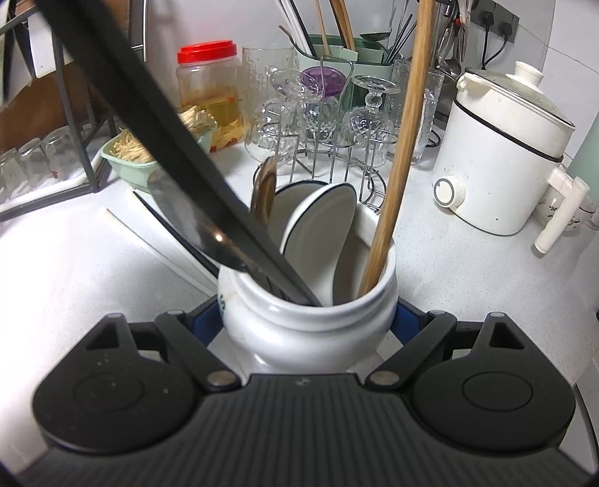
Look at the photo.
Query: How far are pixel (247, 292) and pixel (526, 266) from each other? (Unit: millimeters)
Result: 352 millimeters.
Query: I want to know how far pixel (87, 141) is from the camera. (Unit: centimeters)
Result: 28.3 centimeters.
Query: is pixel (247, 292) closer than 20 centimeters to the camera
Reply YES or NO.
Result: YES.
